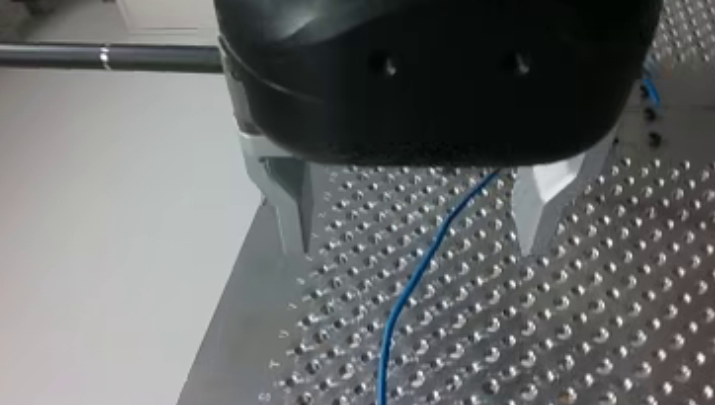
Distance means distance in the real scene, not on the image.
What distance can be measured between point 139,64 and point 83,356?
76.8 cm

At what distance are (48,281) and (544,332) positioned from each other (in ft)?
4.222

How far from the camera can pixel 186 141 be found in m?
1.624

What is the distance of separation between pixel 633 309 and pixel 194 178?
51.49 inches

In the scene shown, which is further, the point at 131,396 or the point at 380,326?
the point at 131,396

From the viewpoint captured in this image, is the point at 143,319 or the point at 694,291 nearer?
the point at 694,291

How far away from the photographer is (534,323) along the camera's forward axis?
349 millimetres

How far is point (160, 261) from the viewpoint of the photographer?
1.350 metres

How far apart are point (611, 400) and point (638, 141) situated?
0.218 metres

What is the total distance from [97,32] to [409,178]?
1.913 m

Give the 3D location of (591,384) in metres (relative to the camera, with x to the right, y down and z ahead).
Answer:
(0.126, 0.098, 0.321)

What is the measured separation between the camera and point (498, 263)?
15.05 inches

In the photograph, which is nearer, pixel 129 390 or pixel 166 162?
pixel 129 390

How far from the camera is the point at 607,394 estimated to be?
316 millimetres

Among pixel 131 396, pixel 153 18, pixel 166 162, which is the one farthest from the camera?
pixel 153 18

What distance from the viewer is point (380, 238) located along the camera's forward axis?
410 mm

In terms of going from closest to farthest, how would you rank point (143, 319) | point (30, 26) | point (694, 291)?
point (694, 291) < point (143, 319) < point (30, 26)

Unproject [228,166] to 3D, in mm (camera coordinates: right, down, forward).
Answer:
(-330, -91, 1538)

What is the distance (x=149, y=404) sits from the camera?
3.675ft

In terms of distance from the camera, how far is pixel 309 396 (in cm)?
33.6

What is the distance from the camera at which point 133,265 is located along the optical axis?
135.4cm

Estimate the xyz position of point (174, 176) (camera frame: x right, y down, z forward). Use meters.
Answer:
(-0.462, -0.065, 1.533)
